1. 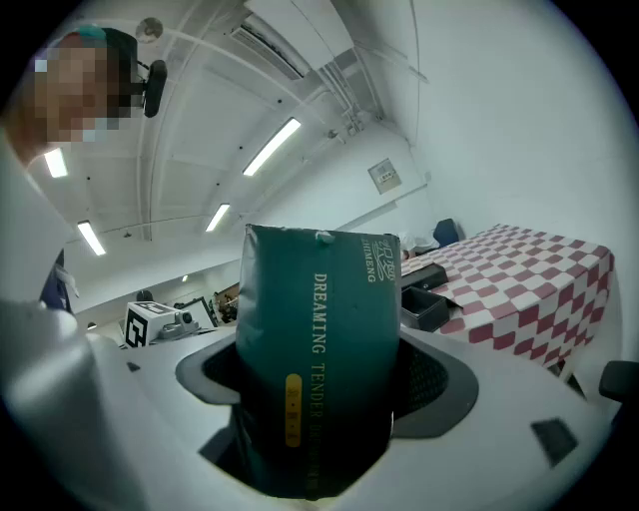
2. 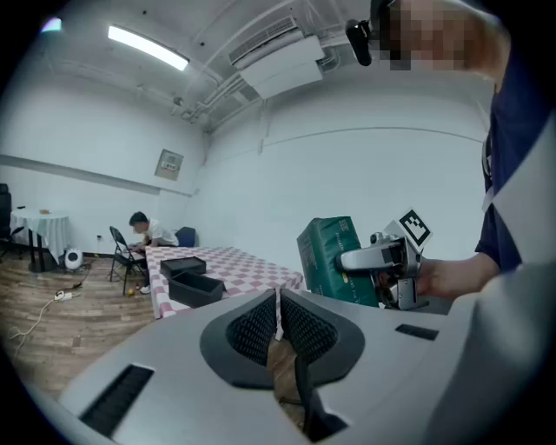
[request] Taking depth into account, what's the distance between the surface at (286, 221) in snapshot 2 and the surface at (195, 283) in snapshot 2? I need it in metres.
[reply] 0.93 metres
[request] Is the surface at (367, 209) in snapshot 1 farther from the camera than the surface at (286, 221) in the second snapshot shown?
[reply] yes
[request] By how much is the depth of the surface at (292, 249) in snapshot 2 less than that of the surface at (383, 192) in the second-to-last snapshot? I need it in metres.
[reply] 1.39 metres
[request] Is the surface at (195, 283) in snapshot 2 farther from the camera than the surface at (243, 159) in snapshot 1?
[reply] no
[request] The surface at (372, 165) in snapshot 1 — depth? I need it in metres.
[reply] 2.55 metres
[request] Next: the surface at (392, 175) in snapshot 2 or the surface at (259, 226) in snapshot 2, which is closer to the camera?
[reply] the surface at (392, 175) in snapshot 2
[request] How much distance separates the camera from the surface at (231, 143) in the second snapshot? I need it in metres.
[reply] 1.99 metres
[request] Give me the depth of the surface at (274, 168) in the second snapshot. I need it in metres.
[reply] 1.42 metres
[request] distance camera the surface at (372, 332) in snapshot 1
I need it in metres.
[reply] 0.08 metres
